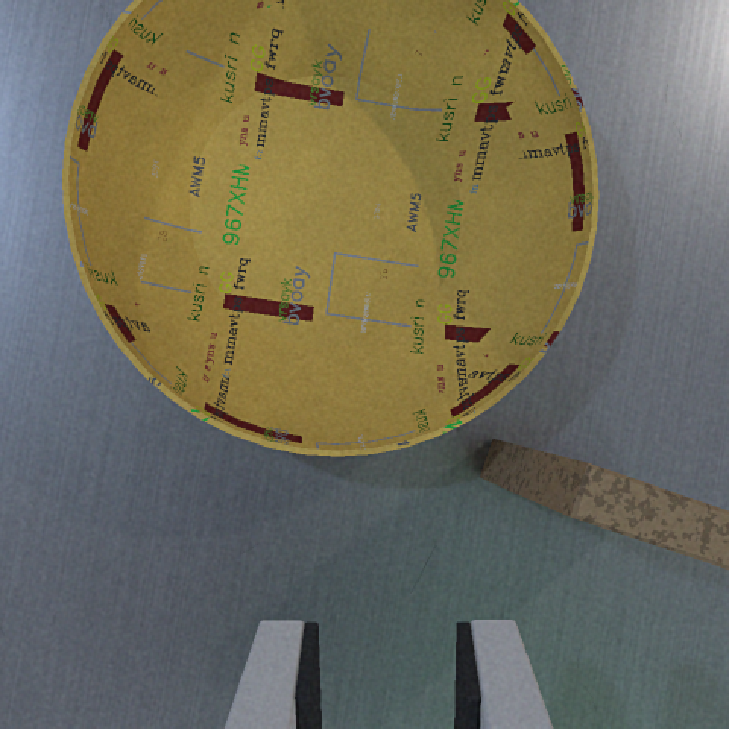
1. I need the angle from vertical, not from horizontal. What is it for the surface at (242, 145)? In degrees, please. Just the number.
90
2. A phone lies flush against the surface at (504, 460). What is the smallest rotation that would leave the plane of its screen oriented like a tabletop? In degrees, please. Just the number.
90
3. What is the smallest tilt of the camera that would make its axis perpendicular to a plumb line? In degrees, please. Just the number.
83
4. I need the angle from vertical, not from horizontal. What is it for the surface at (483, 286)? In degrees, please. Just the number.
46
